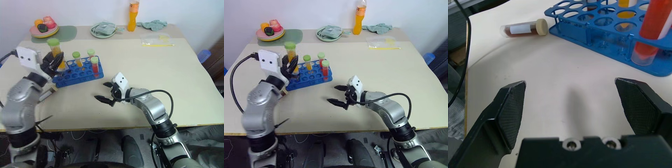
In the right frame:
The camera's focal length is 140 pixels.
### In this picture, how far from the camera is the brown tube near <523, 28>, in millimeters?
About 286 mm.

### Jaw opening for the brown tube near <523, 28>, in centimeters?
About 2.9 cm.

